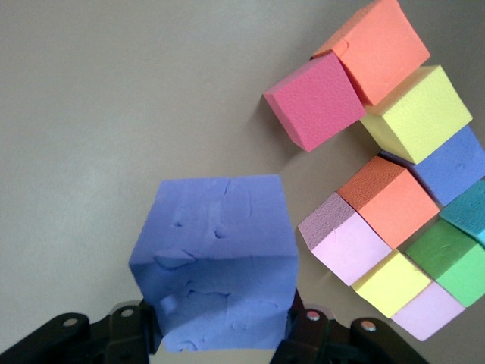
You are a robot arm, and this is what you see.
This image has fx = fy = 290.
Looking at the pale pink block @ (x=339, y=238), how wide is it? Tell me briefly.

5.8 centimetres

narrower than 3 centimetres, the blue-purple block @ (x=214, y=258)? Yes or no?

No

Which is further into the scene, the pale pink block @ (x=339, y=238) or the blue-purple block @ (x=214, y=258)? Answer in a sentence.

The pale pink block is the farther one.

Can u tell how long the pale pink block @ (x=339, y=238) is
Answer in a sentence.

It's about 8.2 centimetres long.

